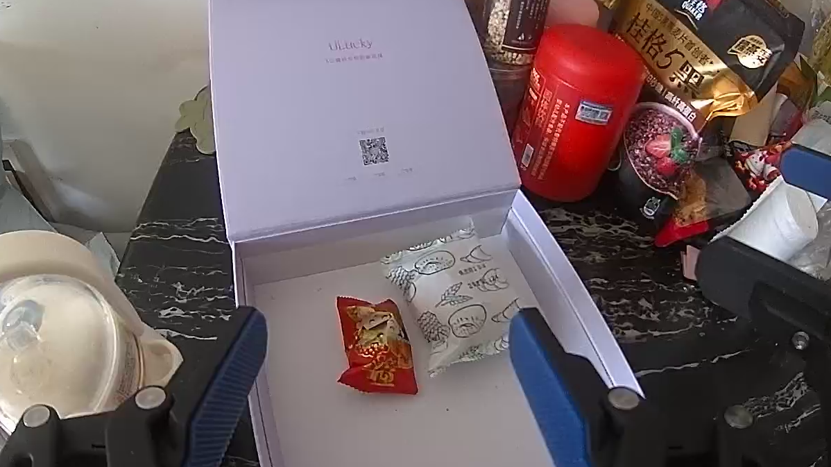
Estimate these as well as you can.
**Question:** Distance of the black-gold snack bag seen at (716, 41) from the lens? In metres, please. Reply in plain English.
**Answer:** The camera is 0.272 m from the black-gold snack bag seen at (716, 41).

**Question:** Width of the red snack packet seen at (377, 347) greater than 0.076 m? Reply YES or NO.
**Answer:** NO

